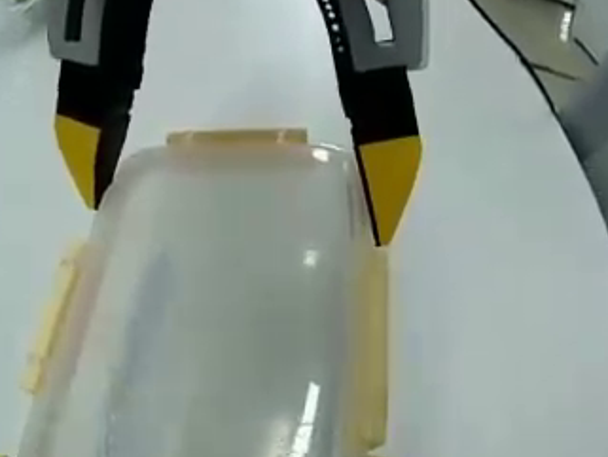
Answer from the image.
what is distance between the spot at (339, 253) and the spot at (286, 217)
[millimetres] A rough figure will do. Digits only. 31
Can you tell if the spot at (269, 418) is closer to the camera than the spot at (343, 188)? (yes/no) Yes
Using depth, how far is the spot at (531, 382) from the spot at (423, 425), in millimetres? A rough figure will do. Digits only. 67
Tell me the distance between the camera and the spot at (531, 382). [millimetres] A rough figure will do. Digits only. 176
